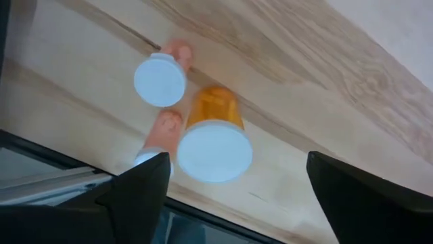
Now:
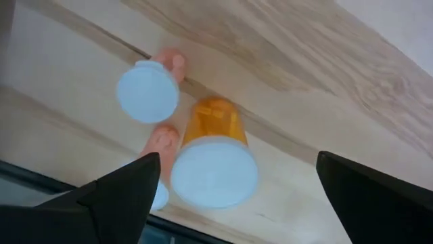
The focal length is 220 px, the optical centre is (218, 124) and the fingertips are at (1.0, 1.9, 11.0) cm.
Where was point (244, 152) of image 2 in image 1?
[241, 135]
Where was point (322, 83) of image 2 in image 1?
[314, 76]
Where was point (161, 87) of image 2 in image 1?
[172, 76]
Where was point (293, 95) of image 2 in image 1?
[287, 87]
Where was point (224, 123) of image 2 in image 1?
[224, 109]
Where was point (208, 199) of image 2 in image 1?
[207, 174]
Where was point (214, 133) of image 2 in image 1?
[214, 117]
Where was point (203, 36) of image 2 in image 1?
[208, 31]
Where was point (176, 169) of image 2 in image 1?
[181, 147]
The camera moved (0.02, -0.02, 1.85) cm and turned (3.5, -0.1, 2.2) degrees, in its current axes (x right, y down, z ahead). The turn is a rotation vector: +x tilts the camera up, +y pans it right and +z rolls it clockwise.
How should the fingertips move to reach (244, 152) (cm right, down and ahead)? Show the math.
Match in image 1: (241, 135)
Lens distortion: small
With the camera's turn undone = (241, 135) rotated by (-3.5, 0.1, -2.2) degrees = (242, 148)
Parallax in y = 148 - 152 = -4 px, too small to triangulate
Depth by eye ≈ 10.7 cm
Right of the camera = (x - centre x) · depth / focal length = (244 - 218) · 10.7 / 220 = 1.3 cm
Down from the camera = (y - centre y) · depth / focal length = (152 - 124) · 10.7 / 220 = 1.4 cm
From the fingertips = (right, down, depth) - fingertips = (1.3, 1.4, 10.7) - (1.0, 1.9, 11.0) = (0.3, -0.5, -0.3) cm
Between the fingers? yes
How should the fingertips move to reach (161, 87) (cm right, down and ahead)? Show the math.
Match in image 1: (172, 76)
Lens distortion: small
With the camera's turn undone = (172, 76) rotated by (-3.5, 0.1, -2.2) degrees = (171, 92)
Parallax in x = 171 - 161 = 10 px
Pixels from centre = 171 - 218 = -47 px
Depth = (focal length · move right - pixels from centre · move ahead) / parallax = (220 · 0.02 - (-47) · 1.85) / 10 = (4.4 - (-86.95)) / 10 = 91.35 / 10 = 9.1 cm
Right of the camera = (x - centre x) · depth / focal length = (161 - 218) · 9.1 / 220 = -2.4 cm
Down from the camera = (y - centre y) · depth / focal length = (87 - 124) · 9.1 / 220 = -1.5 cm
From the fingertips = (right, down, depth) - fingertips = (-2.4, -1.5, 9.1) - (1.0, 1.9, 11.0) = (-3.4, -3.4, -1.9) cm
Between the fingers? no
